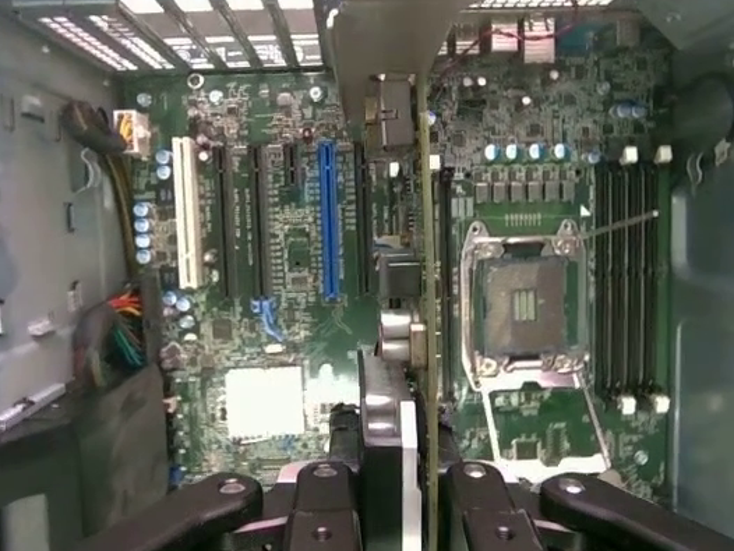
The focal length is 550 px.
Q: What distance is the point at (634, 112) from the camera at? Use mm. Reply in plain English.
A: The point at (634, 112) is at a depth of 317 mm.
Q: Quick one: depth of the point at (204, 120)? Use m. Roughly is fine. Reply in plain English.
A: The depth of the point at (204, 120) is 0.32 m.
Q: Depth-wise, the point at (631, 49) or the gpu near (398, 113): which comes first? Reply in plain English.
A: Of the point at (631, 49) and the gpu near (398, 113), nearest the camera position is the gpu near (398, 113).
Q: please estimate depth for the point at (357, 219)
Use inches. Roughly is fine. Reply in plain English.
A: The distance between the lens and the point at (357, 219) is 13 in.
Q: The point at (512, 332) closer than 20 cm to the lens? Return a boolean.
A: false
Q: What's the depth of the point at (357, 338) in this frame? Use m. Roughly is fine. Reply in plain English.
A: The z-distance from the camera to the point at (357, 338) is 0.33 m.
